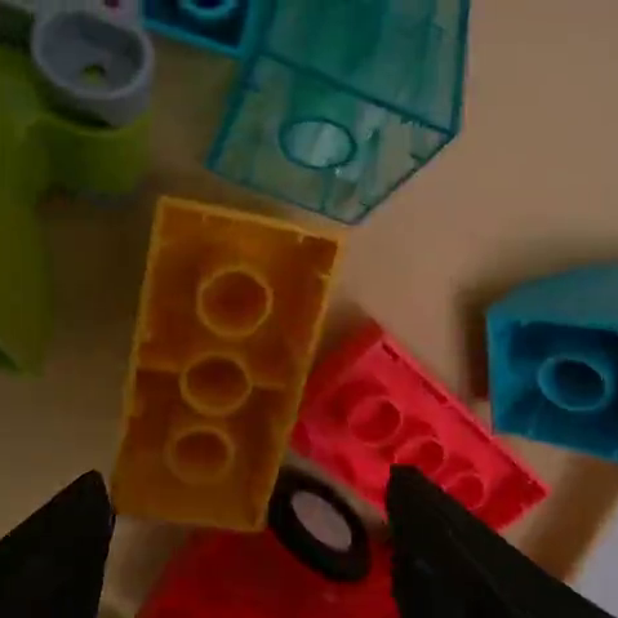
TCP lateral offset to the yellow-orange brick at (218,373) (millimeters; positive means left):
6
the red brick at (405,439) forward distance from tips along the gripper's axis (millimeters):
20
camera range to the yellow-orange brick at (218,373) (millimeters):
95
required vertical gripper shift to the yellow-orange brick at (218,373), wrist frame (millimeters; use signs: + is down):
-20
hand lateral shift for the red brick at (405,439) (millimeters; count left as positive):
-35
